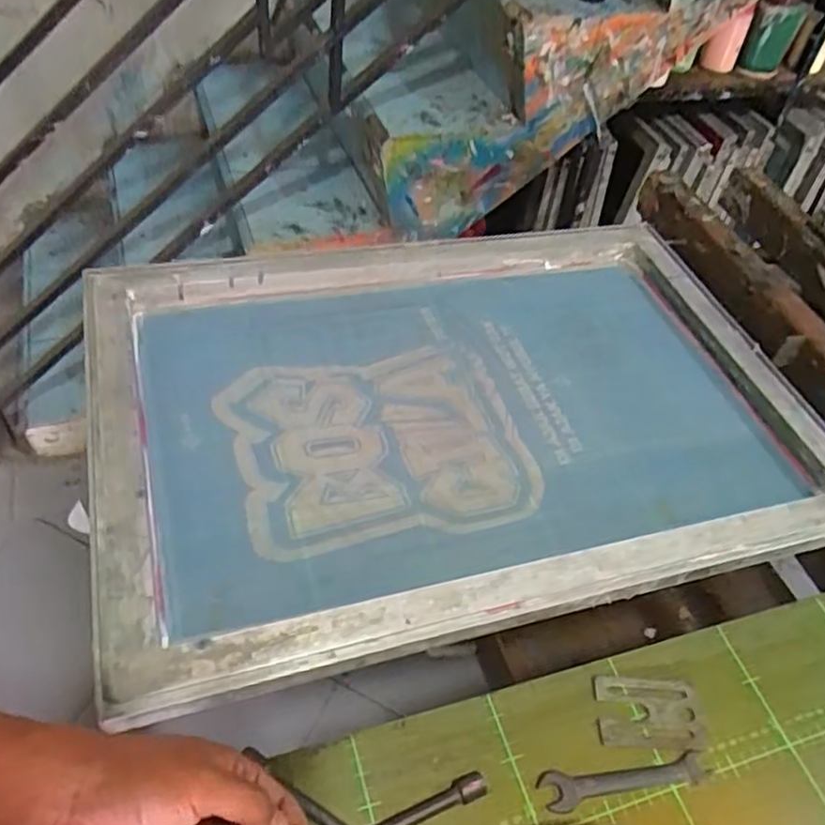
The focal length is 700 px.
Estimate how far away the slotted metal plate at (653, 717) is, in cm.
52.0
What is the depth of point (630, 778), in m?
0.484
